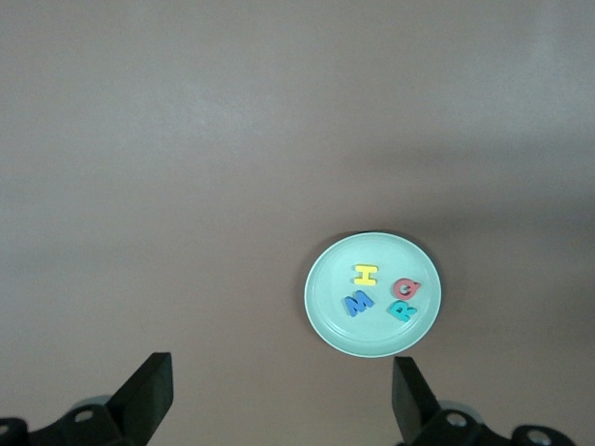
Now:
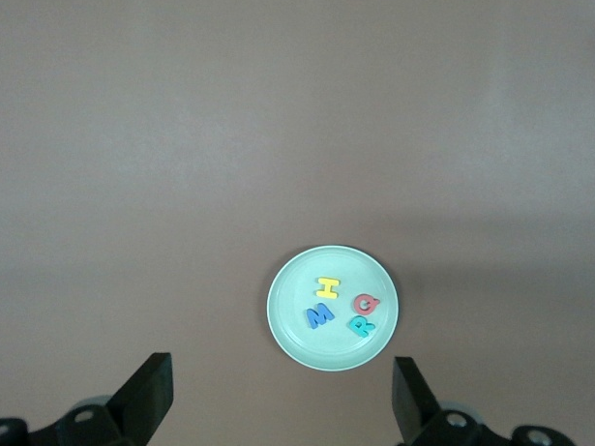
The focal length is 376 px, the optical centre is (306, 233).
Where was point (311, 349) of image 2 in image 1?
[351, 336]
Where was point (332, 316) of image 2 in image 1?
[371, 303]
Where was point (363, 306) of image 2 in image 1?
[403, 290]
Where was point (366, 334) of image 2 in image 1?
[407, 318]
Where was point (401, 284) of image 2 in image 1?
[443, 267]
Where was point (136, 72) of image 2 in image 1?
[144, 59]
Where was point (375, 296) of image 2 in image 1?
[416, 280]
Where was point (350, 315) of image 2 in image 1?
[390, 301]
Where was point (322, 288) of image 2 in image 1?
[360, 276]
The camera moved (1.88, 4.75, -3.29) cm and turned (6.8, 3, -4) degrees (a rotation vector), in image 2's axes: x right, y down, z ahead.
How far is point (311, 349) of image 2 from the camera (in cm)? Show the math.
In image 1: (351, 336)
Lens distortion: small
Corrected for the turn = (351, 336) rotated by (-6.8, -3, 4) degrees = (323, 388)
Shift in y = 388 - 349 = 39 px
Pixels from centre = 388 - 233 = 155 px
Depth = (focal length * move down - pixels from centre * move ahead) / shift = (376 * 4.75 - 155 * (-3.29)) / 39 = (1786 - (-509.95)) / 39 = 2295.95 / 39 = 58.9 cm
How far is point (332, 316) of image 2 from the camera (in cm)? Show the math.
In image 1: (371, 303)
Lens distortion: small
Corrected for the turn = (371, 303) rotated by (-6.8, -3, 4) degrees = (346, 354)
Shift in y = 354 - 316 = 38 px
Pixels from centre = 354 - 233 = 121 px
Depth = (focal length * move down - pixels from centre * move ahead) / shift = (376 * 4.75 - 121 * (-3.29)) / 38 = (1786 - (-398.09)) / 38 = 2184.09 / 38 = 57.5 cm
